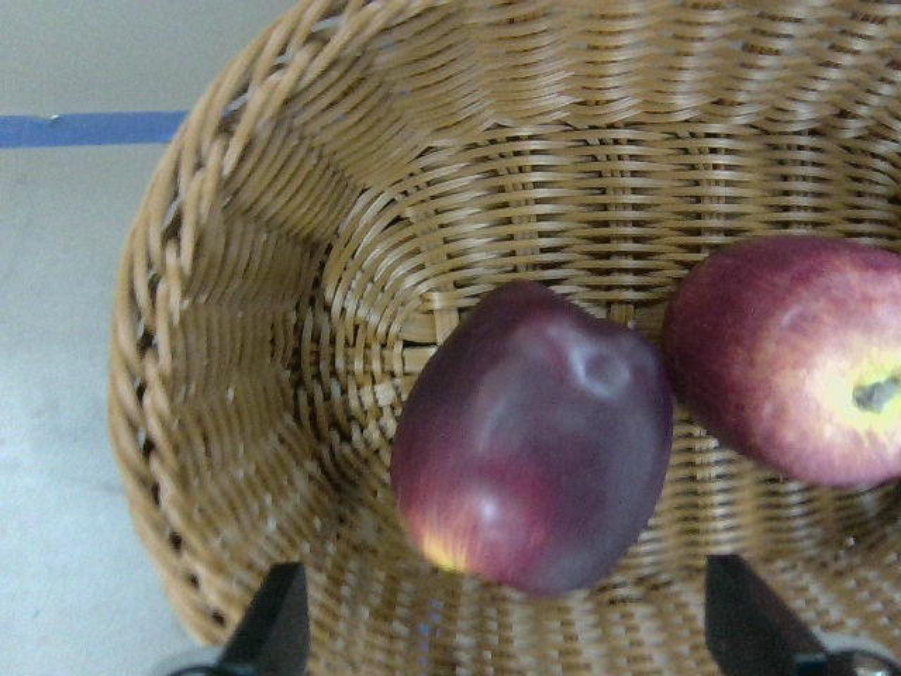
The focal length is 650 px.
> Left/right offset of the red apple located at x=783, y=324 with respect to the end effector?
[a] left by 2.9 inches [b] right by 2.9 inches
b
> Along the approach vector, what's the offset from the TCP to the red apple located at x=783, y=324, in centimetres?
1.8 centimetres.
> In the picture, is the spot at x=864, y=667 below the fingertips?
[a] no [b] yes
b
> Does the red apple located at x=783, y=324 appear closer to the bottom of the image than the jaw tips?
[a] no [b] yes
a
